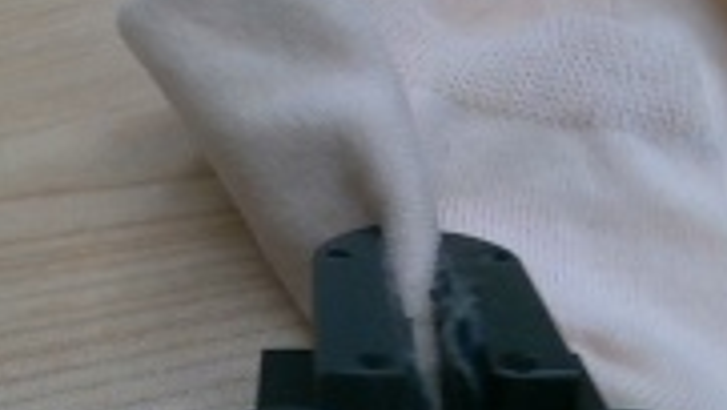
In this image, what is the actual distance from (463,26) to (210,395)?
0.066 m

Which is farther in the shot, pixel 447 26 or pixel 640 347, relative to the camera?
pixel 447 26

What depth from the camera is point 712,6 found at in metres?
0.132

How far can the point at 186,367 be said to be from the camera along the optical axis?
11.1 cm

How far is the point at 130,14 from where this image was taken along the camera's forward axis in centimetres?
11.4

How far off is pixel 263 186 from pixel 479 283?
31 mm

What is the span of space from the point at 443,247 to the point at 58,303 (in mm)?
53

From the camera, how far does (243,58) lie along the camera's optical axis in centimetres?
10.9

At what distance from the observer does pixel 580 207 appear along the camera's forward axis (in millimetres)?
115

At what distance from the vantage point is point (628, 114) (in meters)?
0.120

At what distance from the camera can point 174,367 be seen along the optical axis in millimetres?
111

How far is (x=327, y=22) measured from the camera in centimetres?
10.7

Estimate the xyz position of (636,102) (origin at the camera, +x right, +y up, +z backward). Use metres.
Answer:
(0.036, 0.013, -0.120)

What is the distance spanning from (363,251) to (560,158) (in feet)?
0.122

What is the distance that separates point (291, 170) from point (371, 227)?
1.2 centimetres

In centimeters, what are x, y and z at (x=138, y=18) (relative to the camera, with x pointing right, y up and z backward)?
(-2.9, 2.4, -11.3)

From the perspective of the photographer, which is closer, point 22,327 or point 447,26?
point 22,327

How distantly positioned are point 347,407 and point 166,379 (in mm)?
46

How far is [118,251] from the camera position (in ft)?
0.394

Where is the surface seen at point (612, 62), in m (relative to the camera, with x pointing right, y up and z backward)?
(0.033, 0.019, -0.122)
